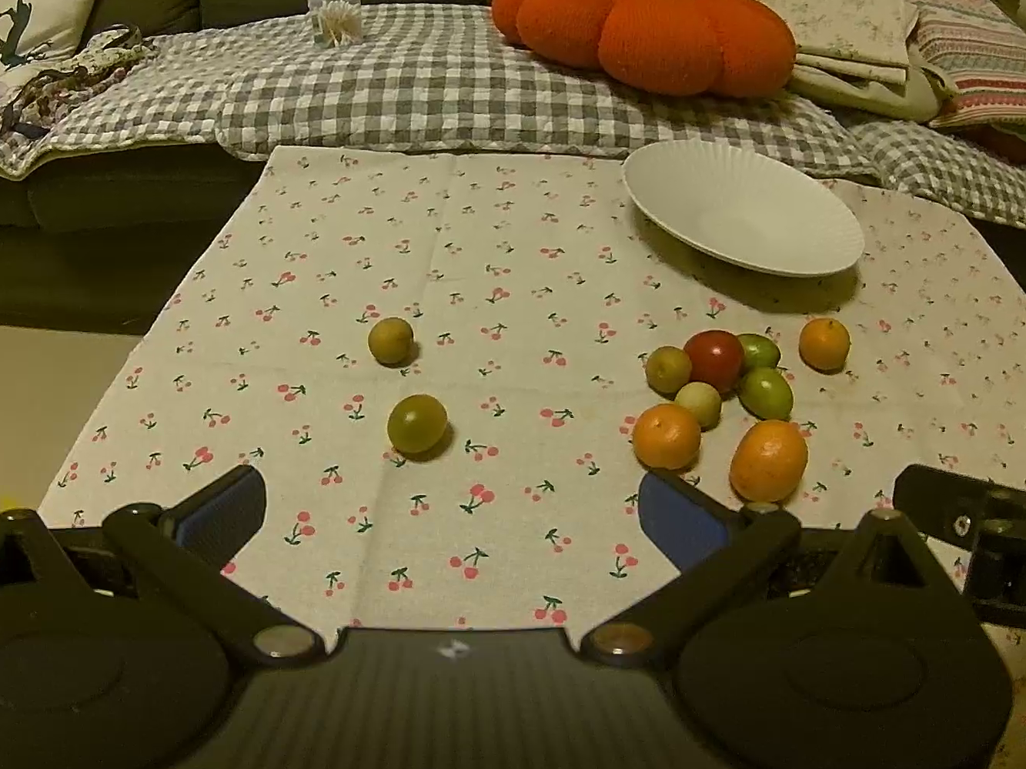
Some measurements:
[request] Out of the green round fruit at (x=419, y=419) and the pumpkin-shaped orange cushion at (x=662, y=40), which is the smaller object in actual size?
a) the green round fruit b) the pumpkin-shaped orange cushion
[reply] a
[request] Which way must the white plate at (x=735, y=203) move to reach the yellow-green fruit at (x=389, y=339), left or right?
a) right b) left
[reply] b
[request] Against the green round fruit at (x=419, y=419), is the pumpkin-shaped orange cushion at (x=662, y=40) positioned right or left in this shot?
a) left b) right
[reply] b
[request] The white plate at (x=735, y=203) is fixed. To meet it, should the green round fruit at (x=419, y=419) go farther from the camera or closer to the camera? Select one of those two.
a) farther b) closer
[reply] a
